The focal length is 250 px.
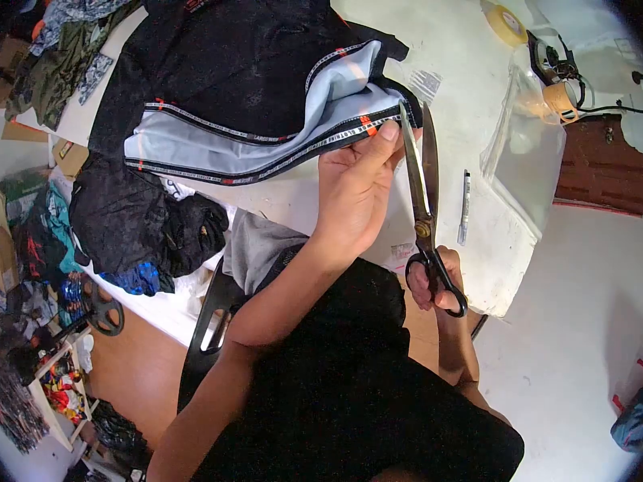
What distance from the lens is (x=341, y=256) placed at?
0.23m

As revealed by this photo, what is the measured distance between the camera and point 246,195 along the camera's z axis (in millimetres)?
365

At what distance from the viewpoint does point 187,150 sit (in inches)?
12.74

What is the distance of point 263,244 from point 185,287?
0.84 metres

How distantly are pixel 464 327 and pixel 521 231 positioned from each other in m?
0.32

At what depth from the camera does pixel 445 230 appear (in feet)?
1.34

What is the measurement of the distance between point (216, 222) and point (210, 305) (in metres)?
0.58

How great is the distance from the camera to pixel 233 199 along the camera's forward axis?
374 mm

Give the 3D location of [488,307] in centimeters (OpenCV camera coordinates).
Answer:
(38.5, 15.0, 46.0)

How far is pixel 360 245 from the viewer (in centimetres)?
22.6

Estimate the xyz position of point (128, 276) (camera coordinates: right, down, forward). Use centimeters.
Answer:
(-93.3, 16.4, 91.8)

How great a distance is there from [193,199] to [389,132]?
3.322ft

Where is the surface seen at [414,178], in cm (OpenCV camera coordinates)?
(7.6, -5.1, 18.7)

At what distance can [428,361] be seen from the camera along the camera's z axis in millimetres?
376

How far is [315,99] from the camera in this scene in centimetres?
20.1

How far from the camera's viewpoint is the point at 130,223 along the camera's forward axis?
2.861 ft
